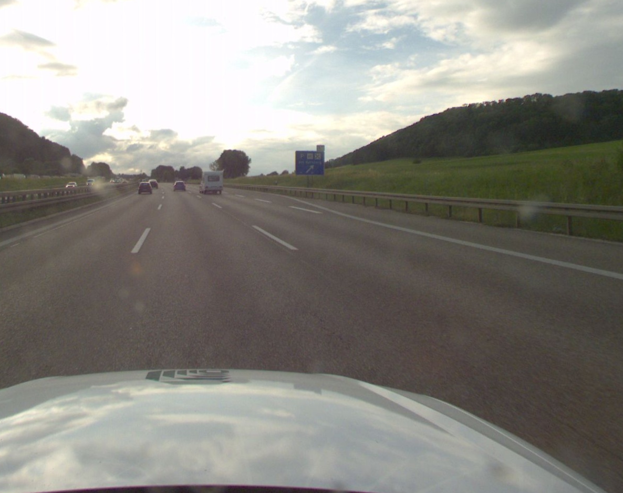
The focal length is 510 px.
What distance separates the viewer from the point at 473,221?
745 inches

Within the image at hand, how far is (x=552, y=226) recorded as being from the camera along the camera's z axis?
16.4 metres

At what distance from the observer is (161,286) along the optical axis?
729 centimetres

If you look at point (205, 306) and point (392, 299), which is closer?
point (205, 306)

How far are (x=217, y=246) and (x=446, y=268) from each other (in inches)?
197

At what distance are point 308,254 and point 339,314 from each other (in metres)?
4.51

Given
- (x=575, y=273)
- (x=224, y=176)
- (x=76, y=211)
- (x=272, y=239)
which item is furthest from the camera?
(x=224, y=176)

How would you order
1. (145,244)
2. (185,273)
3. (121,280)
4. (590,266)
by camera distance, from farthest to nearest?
(145,244) → (590,266) → (185,273) → (121,280)

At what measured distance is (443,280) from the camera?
8287 mm

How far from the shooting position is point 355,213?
23.0 m

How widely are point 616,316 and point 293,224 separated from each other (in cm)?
1187

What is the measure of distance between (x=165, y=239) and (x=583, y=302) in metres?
9.23

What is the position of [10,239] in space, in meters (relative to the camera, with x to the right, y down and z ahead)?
(-8.43, -0.09, 12.91)

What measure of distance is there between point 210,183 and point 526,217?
39163 mm

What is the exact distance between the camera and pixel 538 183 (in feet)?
80.5

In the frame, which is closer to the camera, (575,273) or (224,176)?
(575,273)

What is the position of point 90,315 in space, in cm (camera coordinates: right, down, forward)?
(-253, 82, 557)

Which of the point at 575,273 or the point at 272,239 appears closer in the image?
the point at 575,273

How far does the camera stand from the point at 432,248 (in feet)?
39.6

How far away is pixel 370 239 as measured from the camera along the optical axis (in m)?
13.5

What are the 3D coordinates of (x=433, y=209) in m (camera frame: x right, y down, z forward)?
(4.88, -1.68, 24.00)

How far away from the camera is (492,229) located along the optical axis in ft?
51.9

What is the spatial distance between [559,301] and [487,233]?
25.7 feet
